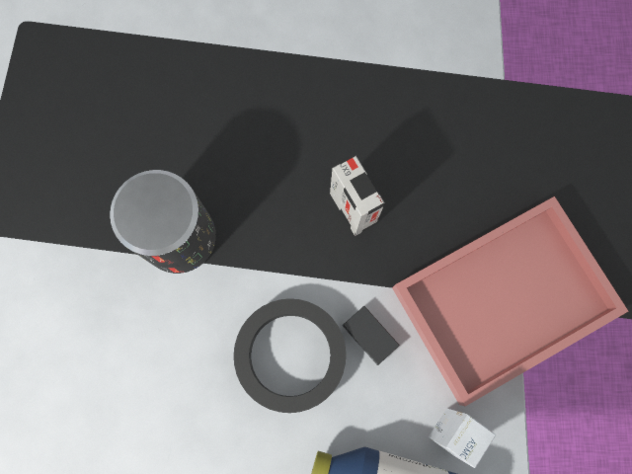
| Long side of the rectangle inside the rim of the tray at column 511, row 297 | 0.164m |
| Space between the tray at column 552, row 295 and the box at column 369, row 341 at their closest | 0.023m |
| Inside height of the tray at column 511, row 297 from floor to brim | 0.017m |
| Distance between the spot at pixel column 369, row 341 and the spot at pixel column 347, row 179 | 0.157m |
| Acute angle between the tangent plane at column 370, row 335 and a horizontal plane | 0° |
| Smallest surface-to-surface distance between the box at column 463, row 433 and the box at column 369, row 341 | 0.073m |
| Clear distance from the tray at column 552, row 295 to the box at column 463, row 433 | 0.010m |
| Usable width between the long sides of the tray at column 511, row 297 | 0.112m |
